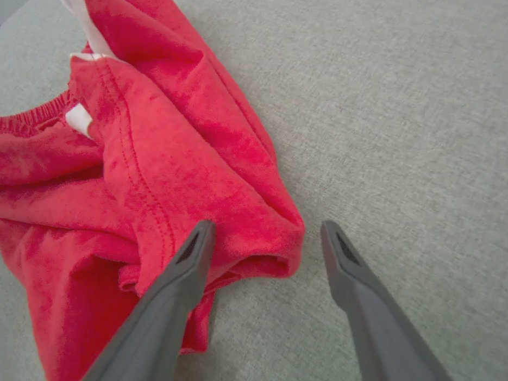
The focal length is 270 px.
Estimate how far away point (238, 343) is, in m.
0.127
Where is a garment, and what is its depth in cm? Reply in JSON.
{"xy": [138, 173], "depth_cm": 11.8}
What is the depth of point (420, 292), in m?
0.120
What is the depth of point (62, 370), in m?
0.108
